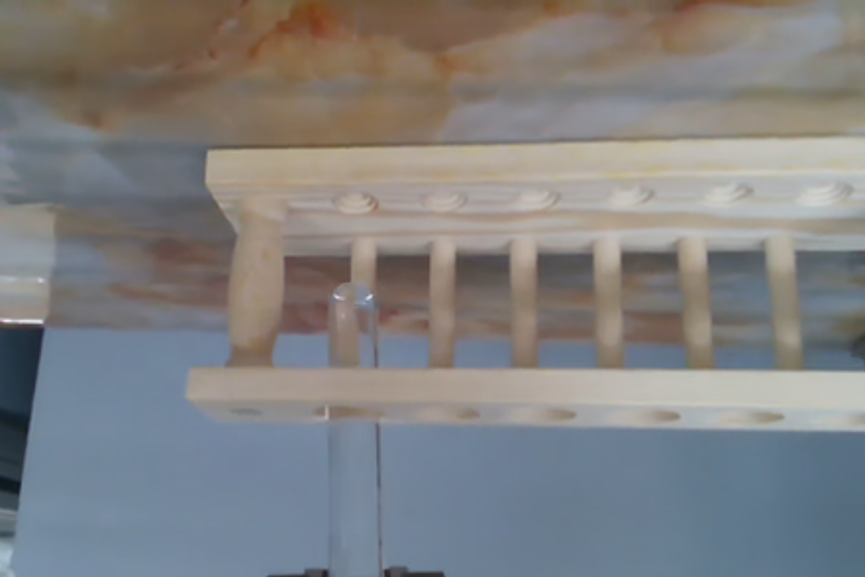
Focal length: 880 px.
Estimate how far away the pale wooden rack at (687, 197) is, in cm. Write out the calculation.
Real size ≈ 8.3 cm
Edge pixels: (591, 144), (591, 426)
Size in the image = 426 - 144 = 282 px
Distance from the camera = focal length * real size / size in the image = 880 * 8.3 / 282 = 25.9 cm
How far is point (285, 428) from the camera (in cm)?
62.0
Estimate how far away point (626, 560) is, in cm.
60.2
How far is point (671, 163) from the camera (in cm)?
25.9
